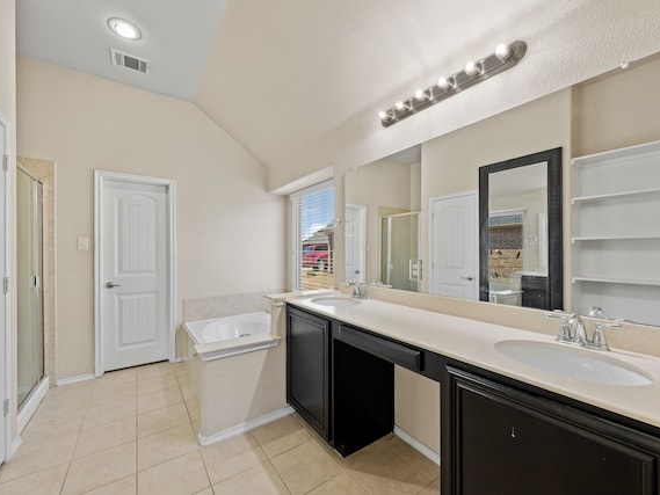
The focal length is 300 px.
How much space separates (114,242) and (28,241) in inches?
28.1

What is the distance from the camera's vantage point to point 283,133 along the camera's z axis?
9.84 feet

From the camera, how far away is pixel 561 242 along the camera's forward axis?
1.30 m

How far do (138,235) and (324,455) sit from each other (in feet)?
9.04

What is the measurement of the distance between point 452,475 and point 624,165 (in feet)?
4.39

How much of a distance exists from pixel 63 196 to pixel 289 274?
2490 millimetres

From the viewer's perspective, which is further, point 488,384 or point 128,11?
point 128,11

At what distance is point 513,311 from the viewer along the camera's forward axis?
4.76 ft

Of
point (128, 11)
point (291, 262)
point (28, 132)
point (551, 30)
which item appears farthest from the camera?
point (291, 262)

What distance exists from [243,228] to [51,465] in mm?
2577

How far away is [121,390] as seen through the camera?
2.57m

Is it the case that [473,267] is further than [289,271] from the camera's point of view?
No

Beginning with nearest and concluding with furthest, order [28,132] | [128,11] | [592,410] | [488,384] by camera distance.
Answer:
[592,410], [488,384], [128,11], [28,132]

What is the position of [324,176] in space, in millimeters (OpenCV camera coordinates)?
(-68, -735, 3062)

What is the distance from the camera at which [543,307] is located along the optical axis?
1.35 meters

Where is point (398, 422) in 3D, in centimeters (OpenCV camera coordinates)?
(46, 118, 201)

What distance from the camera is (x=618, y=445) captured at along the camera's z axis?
0.76m

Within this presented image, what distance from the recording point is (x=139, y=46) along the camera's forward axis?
2.40 meters

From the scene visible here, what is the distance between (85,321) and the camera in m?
2.76

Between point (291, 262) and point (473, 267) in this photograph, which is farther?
point (291, 262)

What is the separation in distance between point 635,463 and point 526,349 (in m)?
0.53

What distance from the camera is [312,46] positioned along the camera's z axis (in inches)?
77.3

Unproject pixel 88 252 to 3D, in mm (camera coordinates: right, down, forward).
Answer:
(-2352, 44, 2771)
